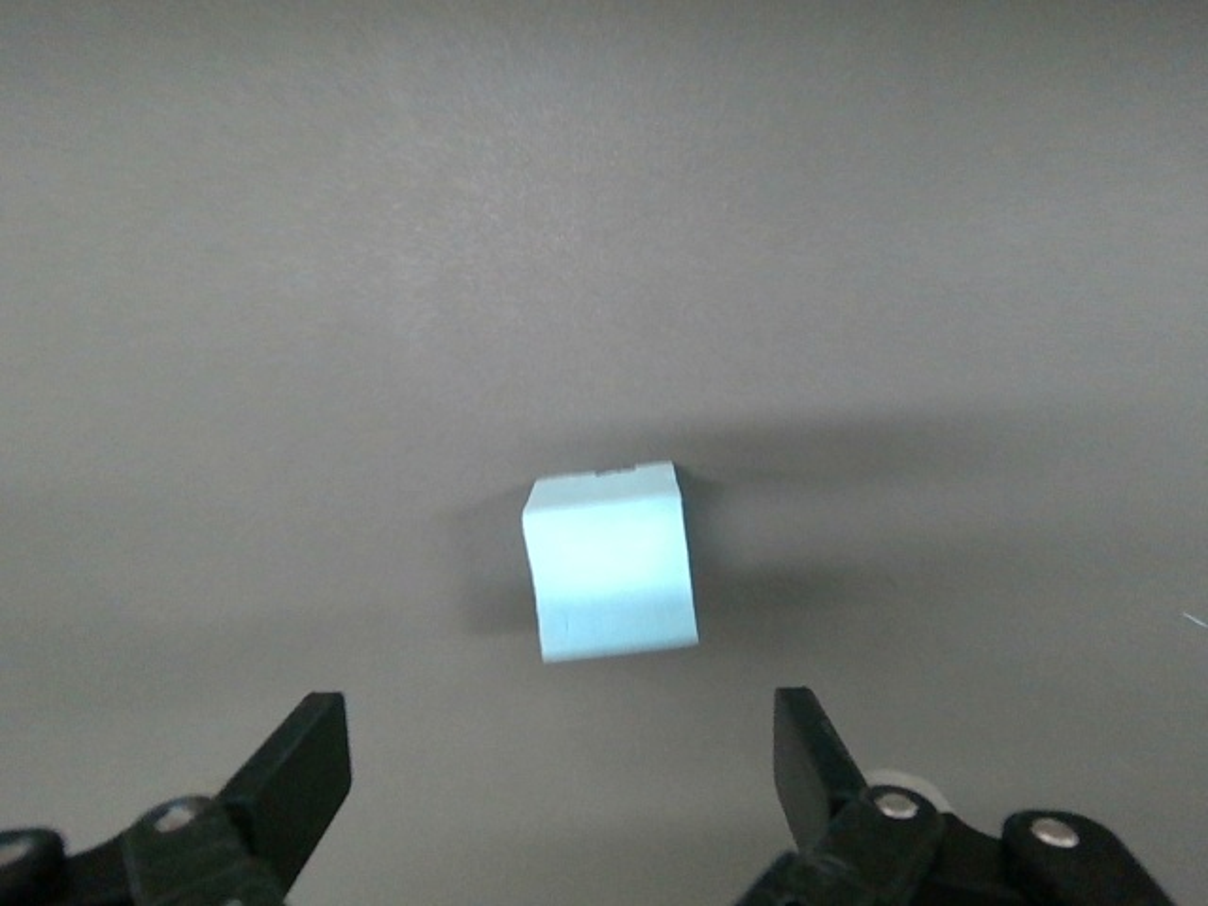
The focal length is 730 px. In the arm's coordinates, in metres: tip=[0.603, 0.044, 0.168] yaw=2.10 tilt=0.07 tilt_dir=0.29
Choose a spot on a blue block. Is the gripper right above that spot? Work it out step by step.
Blue block: pixel (606, 542)
Spot straight below the gripper: (588, 577)
Offset right in the image ≈ 0.007 m
Offset up in the image ≈ 0.014 m
Image right, in the arm's axes = (cos(yaw), sin(yaw)) = (cos(2.10), sin(2.10)) = (-0.505, 0.863)
Image up, in the arm's axes = (-sin(yaw), cos(yaw)) = (-0.863, -0.505)
Move = offset right × image right + offset up × image up = 0.007 × (-0.505, 0.863) + 0.014 × (-0.863, -0.505) = (-0.016, -0.001) m
New position = tip + move = (0.603, 0.044) + (-0.016, -0.001) = (0.587, 0.043) m
Distance to move = √((-0.016)² + (-0.001)²) = 0.016 m
Lined up (within 0.02 m)? 0.016 < 0.02, so yes
